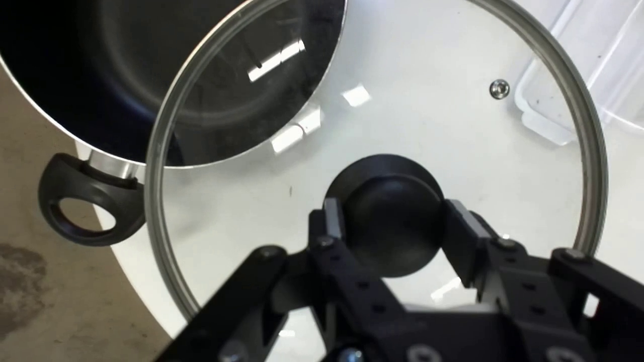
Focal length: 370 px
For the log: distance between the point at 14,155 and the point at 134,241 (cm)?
The straight-line distance between the point at 14,155 and the point at 134,241 is 101.6 centimeters.
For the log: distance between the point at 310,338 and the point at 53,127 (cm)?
The straight-line distance between the point at 310,338 and the point at 53,127 is 108.1 centimeters.
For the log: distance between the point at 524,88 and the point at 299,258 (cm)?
The straight-line distance between the point at 524,88 and the point at 299,258 is 33.1 centimeters.
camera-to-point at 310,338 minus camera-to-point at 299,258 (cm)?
The point at 310,338 is more remote from the camera than the point at 299,258 by 29.9 centimeters.
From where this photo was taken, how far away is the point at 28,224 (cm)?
From the lens, the point at 28,224 is about 115.6 centimeters away.
